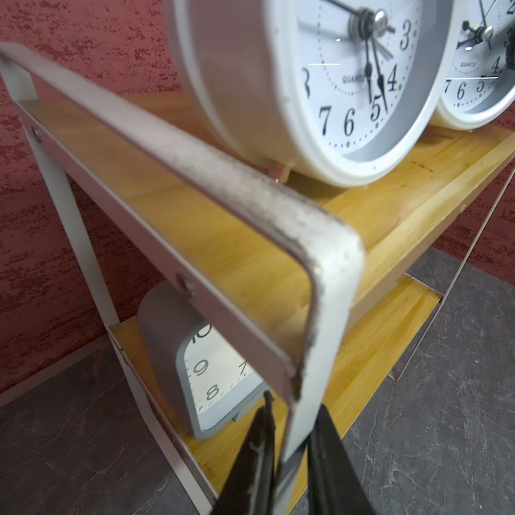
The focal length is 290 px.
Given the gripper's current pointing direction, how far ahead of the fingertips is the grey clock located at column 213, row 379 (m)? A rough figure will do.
0.06 m ahead.
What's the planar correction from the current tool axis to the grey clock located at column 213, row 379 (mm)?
Move the gripper 48 mm to the left and 54 mm down.
